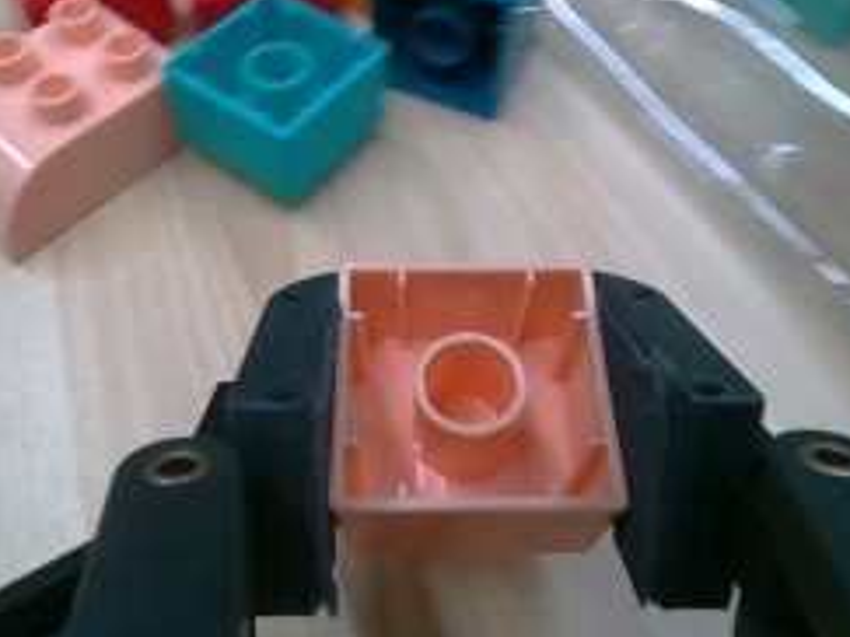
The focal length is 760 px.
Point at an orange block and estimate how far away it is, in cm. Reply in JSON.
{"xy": [498, 428], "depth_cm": 8.5}
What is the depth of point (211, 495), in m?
0.063
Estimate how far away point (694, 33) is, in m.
0.190
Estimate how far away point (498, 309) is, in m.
0.101
